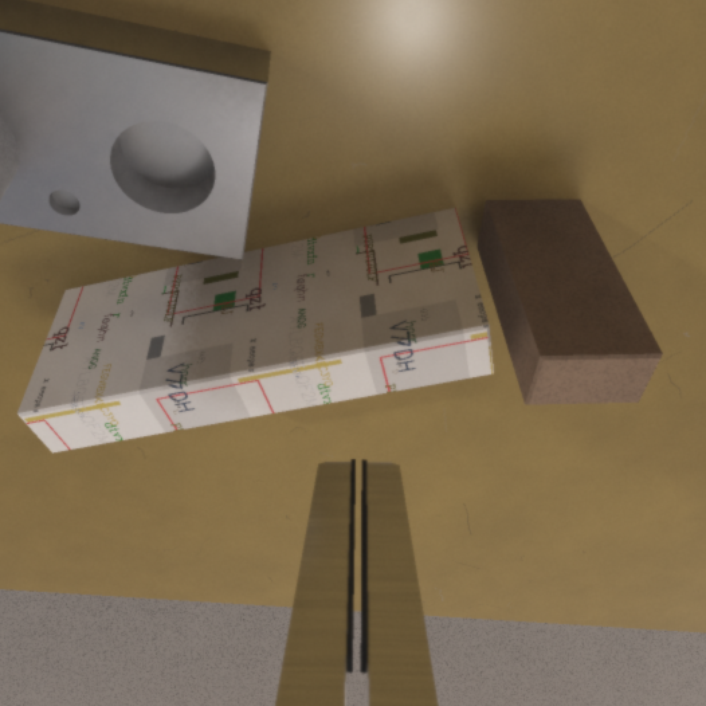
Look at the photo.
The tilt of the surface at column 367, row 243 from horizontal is 90°.
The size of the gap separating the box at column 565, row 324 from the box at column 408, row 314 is 0.005 m.
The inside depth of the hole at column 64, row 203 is 0.003 m.
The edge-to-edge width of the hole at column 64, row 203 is 0.008 m.
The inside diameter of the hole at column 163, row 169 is 0.028 m.
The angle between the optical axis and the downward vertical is 45°.
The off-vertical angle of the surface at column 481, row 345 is 89°.
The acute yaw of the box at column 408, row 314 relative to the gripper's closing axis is 12°.
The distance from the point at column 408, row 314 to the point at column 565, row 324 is 0.041 m.
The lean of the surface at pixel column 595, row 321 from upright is 0°.
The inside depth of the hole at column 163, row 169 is 0.013 m.
